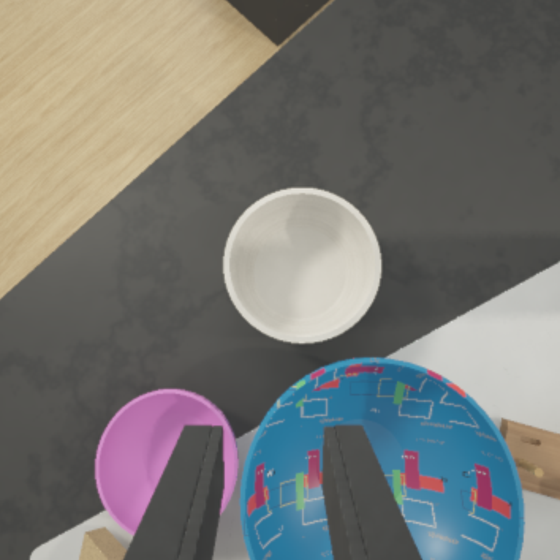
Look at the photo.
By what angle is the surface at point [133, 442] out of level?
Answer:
36°
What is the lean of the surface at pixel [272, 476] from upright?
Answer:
44°
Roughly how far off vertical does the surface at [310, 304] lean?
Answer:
90°
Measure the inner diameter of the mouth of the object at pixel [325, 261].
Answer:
11.0 cm
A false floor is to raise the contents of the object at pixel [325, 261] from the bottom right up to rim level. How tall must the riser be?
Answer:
4.7 cm
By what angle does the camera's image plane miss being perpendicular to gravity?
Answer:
7°
